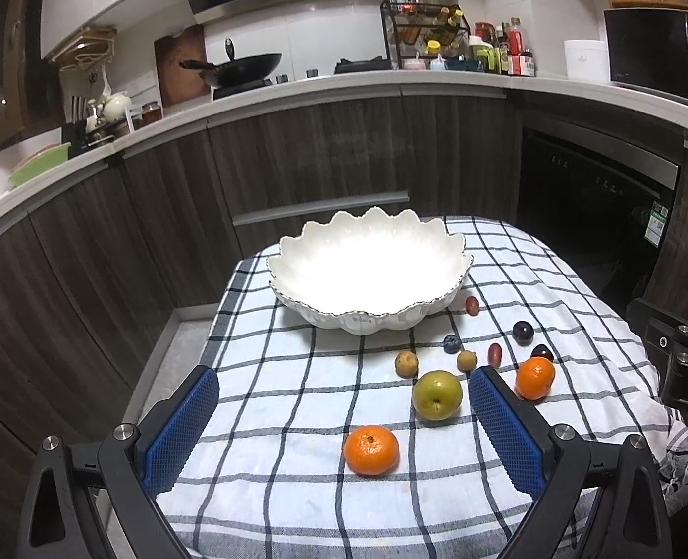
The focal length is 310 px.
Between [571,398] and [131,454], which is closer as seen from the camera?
[131,454]

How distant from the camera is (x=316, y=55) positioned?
3.556 ft

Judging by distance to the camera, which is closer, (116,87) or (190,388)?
(190,388)

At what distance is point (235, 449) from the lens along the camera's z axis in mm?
255

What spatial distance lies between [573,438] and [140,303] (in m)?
1.159

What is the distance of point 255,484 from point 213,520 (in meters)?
0.056

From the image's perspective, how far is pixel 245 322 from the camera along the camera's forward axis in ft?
1.363

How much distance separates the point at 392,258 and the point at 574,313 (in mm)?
305

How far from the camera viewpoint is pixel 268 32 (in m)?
0.997

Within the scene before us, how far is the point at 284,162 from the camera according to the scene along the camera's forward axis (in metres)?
0.854

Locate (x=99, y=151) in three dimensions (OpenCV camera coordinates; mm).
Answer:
(-768, -406, 663)

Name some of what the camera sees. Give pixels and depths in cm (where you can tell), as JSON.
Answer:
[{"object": "wok", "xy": [243, 66], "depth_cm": 81.6}, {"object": "microwave", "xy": [669, 58]}, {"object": "white scalloped bowl", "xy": [367, 271], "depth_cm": 48.7}, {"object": "checked cloth", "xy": [298, 514], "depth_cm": 19.7}, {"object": "curved kitchen counter", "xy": [298, 93], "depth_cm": 71.9}, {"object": "spice rack", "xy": [422, 33], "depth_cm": 93.1}]

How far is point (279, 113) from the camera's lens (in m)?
0.768

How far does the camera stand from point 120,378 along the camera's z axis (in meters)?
0.728

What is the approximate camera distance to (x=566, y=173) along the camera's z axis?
0.615m

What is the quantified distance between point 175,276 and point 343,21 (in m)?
1.307

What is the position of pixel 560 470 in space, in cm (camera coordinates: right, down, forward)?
(5.1, 4.5, 4.7)

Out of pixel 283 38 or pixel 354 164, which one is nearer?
pixel 354 164
